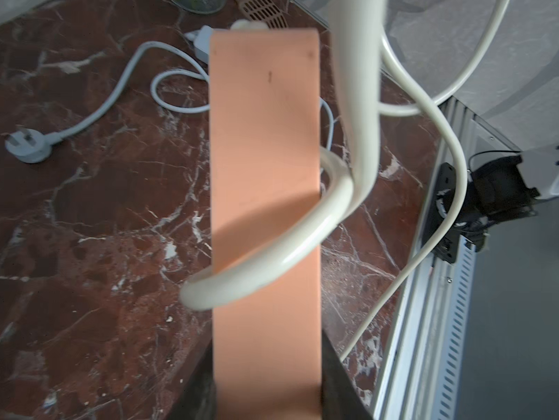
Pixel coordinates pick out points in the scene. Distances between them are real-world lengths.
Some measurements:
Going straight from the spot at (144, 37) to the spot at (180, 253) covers 0.35 meters.
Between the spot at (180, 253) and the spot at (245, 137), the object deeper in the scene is the spot at (180, 253).
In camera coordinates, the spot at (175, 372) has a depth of 0.27 meters.
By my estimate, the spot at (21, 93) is 0.30 meters from the camera.
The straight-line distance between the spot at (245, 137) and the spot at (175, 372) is 0.30 meters.
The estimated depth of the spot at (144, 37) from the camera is 0.38 meters.
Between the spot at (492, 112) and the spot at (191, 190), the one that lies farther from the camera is the spot at (492, 112).
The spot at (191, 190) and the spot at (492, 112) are 0.74 meters apart.
